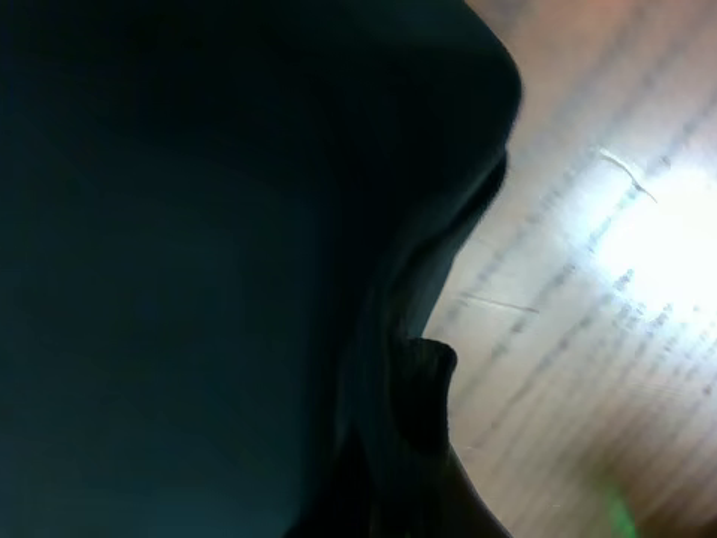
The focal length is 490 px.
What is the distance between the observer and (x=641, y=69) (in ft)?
0.358

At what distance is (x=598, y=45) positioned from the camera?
0.108m

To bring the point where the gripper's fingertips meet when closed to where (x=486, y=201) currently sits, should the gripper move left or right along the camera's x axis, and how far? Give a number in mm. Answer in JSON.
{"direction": "right", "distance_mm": 29}

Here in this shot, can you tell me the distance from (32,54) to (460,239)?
0.123 meters

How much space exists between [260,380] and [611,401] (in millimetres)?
118

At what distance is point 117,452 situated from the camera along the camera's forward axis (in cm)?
19.0

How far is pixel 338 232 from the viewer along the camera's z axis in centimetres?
14.2

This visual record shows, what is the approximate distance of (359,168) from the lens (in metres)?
0.133

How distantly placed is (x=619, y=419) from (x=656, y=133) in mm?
95

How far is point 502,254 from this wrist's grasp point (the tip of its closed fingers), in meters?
0.067

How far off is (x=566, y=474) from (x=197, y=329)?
0.140m

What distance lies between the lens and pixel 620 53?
4.26 inches

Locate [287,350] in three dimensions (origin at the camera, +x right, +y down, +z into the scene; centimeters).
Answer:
(-2.3, 2.7, 16.3)

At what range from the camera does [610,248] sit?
0.131 meters

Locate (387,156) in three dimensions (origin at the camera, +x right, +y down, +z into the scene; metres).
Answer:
(0.008, -0.030, 0.130)

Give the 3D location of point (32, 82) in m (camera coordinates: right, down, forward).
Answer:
(-0.086, -0.049, 0.134)

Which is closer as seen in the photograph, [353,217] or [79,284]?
[353,217]

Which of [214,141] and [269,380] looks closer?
[214,141]

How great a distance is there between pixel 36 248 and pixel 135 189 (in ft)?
0.137

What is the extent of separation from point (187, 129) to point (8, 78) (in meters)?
0.048

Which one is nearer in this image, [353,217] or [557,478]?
[353,217]

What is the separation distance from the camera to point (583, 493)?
174mm

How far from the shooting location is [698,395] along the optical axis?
14.8 centimetres

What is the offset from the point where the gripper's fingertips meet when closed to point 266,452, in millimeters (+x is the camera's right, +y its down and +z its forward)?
(-40, 34, 90)

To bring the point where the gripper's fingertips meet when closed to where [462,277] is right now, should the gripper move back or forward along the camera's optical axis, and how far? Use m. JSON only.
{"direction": "forward", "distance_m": 0.047}
